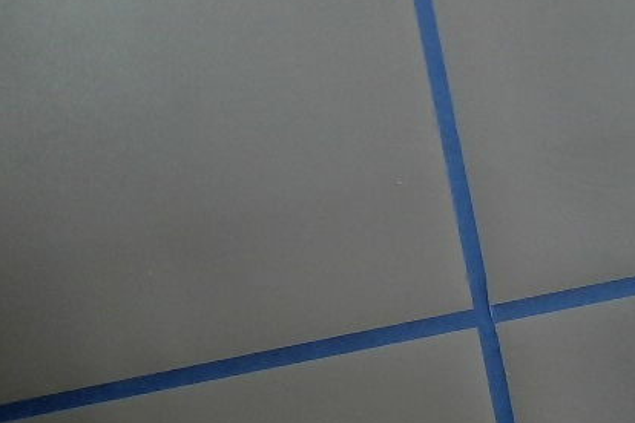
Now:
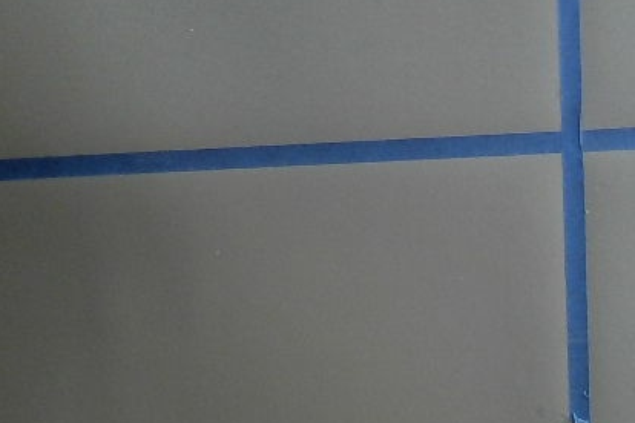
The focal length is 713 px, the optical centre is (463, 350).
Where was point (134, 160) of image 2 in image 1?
[113, 388]
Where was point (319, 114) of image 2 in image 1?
[265, 325]
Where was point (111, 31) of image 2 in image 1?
[82, 284]
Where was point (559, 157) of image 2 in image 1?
[475, 330]
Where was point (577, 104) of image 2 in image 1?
[483, 284]
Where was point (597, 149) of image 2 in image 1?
[506, 319]
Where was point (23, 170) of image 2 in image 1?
[21, 411]
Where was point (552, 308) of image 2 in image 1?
out of view
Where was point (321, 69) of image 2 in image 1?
[262, 289]
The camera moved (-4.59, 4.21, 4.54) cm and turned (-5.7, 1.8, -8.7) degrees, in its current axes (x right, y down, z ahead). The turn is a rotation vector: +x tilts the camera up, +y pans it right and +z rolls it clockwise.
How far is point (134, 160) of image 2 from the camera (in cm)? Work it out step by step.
Match in image 1: (113, 388)
Lens distortion: small
Without the rotation = (113, 388) rotated by (5.7, -1.8, 8.7) degrees = (87, 261)
Shift in y = 261 - 160 = 101 px
Pixels from centre = 261 - 350 = -89 px
Depth = (focal length · move down - pixels from centre · move ahead) / shift = (713 · 4.21 - (-89) · 4.54) / 101 = (3001.73 - (-404.06)) / 101 = 3405.79 / 101 = 33.7 cm
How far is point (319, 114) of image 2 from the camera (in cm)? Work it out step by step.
Match in image 1: (265, 325)
Lens distortion: small
Without the rotation = (265, 325) rotated by (5.7, -1.8, 8.7) degrees = (250, 221)
Shift in y = 221 - 114 = 107 px
Pixels from centre = 221 - 350 = -129 px
Depth = (focal length · move down - pixels from centre · move ahead) / shift = (713 · 4.21 - (-129) · 4.54) / 107 = (3001.73 - (-585.66)) / 107 = 3587.39 / 107 = 33.5 cm
